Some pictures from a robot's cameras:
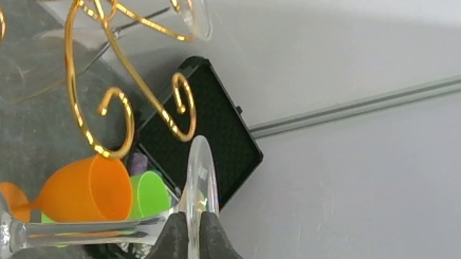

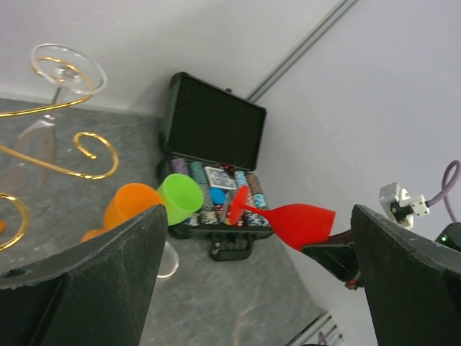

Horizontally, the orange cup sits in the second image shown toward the left.
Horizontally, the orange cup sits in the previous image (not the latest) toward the left.
